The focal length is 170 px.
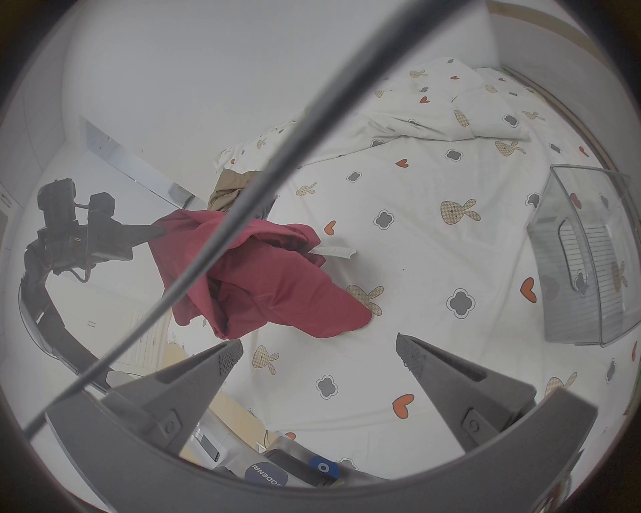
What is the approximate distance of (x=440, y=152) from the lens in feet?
1.156

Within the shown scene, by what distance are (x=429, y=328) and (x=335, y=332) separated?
16.1cm

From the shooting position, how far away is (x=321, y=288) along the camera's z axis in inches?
10.28

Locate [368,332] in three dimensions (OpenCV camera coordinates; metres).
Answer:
(0.088, 0.139, 0.297)

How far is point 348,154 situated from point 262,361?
68.9 cm

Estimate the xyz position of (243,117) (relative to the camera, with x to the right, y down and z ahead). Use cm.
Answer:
(-52.6, -95.6, 92.8)

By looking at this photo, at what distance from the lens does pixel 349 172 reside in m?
0.502

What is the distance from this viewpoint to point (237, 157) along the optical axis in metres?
1.000

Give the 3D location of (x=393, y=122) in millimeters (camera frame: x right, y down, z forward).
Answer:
(217, -400, 410)

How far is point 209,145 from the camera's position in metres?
1.171

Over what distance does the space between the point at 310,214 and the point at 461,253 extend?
1.300 feet

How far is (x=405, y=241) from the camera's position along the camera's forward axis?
1.072ft

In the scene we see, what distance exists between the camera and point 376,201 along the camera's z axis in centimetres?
40.3

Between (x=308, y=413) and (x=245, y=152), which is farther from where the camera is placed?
(x=245, y=152)

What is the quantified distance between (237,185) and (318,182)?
336 millimetres

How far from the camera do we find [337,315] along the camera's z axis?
0.895ft

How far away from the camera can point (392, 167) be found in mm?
418

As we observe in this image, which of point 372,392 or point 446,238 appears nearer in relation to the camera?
point 372,392

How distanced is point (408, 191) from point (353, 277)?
0.782ft

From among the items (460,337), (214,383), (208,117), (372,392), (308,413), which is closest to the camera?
(214,383)

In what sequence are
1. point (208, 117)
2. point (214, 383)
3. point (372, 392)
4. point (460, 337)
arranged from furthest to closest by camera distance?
point (208, 117) → point (372, 392) → point (460, 337) → point (214, 383)

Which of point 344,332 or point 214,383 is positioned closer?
point 214,383

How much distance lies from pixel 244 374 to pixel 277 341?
15.6 centimetres
